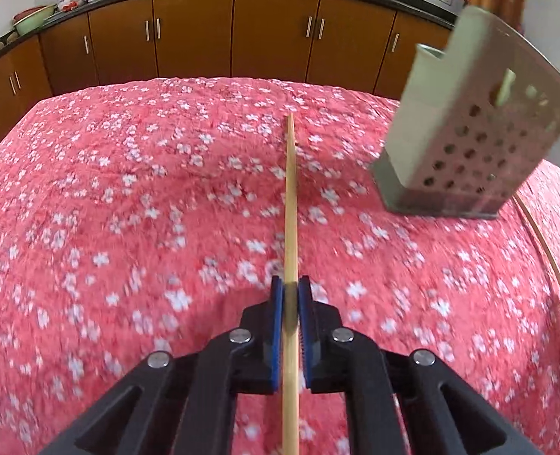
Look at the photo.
Euclidean distance the surface at [212, 351] to the surface at [224, 244]:
8.3 cm
the tabletop at [118, 219] z-depth:
14.9 cm
lens-to-surface at [281, 65] distance:
115.1 cm
the surface at [366, 216] z distance from camera:
17.1 cm
